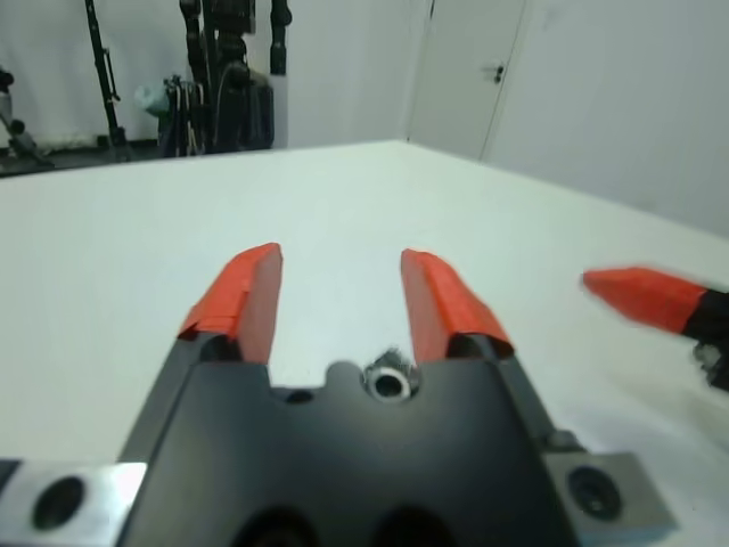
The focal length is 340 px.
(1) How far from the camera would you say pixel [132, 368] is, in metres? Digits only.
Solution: 0.213
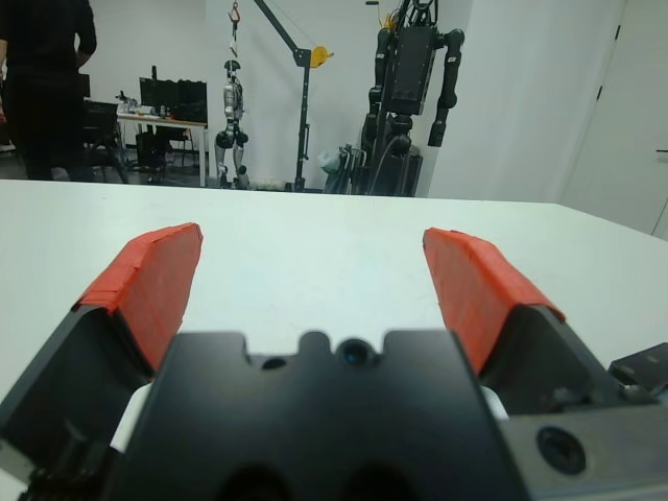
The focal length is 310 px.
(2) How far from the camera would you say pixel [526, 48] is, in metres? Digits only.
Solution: 2.919
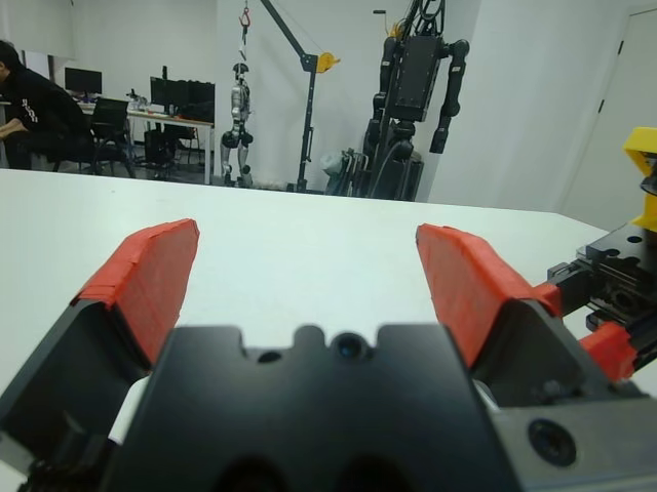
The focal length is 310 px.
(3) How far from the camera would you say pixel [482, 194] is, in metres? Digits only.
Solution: 3.450
